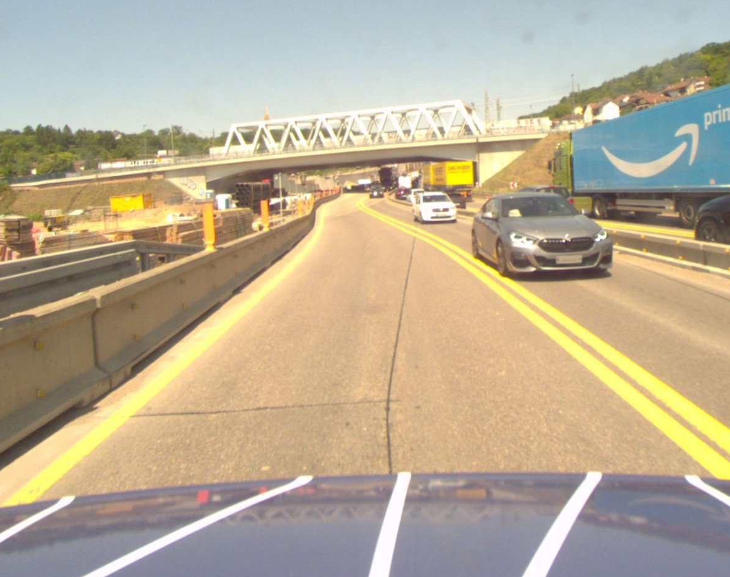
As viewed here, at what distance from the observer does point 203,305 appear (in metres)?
8.13

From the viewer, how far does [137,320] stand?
590 centimetres

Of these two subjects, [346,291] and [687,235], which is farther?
[687,235]

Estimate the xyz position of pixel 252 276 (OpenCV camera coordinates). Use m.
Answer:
(-2.15, -0.29, 11.32)

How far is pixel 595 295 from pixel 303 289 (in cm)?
500

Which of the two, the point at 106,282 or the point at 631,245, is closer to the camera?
the point at 106,282

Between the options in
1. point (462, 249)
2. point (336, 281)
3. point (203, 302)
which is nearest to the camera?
point (203, 302)

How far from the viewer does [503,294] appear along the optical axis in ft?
28.3

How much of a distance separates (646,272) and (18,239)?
1495 centimetres

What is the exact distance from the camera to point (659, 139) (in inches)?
676

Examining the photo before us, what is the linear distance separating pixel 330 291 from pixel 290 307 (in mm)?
1316

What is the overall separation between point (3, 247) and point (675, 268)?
1571cm

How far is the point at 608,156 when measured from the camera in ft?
69.1

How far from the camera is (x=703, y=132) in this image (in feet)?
48.5

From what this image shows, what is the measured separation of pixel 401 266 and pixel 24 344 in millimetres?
8961

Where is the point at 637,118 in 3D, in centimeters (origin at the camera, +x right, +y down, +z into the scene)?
(964, -595, 1842)

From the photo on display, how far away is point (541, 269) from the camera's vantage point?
33.3 feet

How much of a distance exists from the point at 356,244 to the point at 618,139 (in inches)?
428

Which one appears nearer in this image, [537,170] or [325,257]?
[325,257]

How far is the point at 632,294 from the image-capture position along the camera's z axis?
8.07 metres

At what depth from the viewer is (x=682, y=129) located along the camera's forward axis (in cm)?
1581

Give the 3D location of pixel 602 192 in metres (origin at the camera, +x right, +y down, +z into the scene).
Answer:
(9.84, -3.95, 22.09)

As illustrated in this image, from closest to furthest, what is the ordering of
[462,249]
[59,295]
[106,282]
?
[59,295] → [106,282] → [462,249]
